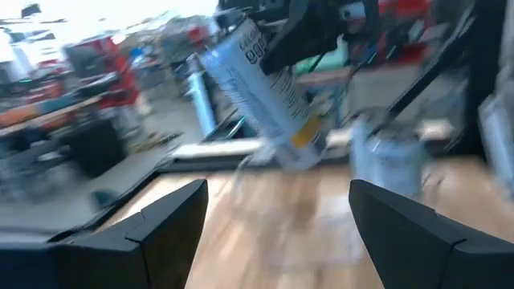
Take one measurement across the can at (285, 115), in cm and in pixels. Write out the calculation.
Actual size ≈ 15.2 cm
Endpoints: (222, 37), (320, 159)
Size in the image = √((320 - 222)² + (159 - 37)²) = 156 px
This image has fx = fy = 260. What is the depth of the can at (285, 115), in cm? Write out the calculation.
Depth = focal length × actual size / size in the image = 260 × 15.2 / 156 = 25.3 cm
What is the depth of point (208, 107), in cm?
252.5
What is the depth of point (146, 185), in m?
0.665
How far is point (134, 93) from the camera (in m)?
4.496
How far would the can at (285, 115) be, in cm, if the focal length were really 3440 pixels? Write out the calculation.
Depth = focal length × actual size / size in the image = 3440 × 15.2 / 156 = 335.2 cm
